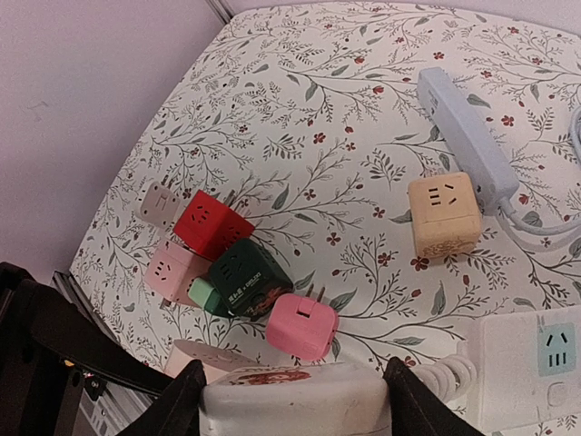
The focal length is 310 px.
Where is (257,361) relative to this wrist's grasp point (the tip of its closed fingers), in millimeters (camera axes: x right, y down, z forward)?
(-37, 99, 207)

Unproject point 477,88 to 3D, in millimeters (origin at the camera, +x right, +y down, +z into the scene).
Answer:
(232, -160, 318)

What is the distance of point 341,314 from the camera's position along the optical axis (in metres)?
0.287

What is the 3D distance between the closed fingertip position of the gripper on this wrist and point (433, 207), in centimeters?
19.0

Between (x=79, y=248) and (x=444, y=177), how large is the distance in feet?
2.070

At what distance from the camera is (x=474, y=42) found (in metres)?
0.345

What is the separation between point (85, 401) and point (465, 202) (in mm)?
592

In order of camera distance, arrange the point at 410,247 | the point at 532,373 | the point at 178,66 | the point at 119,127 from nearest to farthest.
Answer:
the point at 532,373 < the point at 410,247 < the point at 119,127 < the point at 178,66

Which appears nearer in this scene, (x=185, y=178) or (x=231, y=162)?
(x=231, y=162)

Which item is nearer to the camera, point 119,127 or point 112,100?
point 112,100

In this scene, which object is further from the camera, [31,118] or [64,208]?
[64,208]

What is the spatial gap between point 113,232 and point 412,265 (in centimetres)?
47.9

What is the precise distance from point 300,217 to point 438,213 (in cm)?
15.9

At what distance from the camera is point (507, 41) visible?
32.2 centimetres

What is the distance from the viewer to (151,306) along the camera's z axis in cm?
38.6

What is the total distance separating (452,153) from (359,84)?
0.165m

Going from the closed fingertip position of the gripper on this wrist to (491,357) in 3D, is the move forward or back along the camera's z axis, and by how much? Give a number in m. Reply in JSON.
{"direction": "forward", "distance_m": 0.060}

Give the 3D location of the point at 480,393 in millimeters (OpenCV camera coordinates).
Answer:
(116, 109, 145)

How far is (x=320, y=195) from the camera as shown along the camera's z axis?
1.141ft

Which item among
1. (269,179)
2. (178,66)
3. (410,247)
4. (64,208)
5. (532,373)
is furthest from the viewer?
(178,66)

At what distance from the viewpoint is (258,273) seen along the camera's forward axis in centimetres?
27.6

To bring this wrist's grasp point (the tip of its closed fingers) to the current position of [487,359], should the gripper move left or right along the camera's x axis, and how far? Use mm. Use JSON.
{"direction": "right", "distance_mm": 122}

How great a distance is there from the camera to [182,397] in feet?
0.234

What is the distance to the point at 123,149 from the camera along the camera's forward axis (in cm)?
59.6

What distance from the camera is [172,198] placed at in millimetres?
426

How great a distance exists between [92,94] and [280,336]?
56.8 cm

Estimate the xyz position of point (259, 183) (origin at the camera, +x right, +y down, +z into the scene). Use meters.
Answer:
(-0.041, -0.043, 0.391)
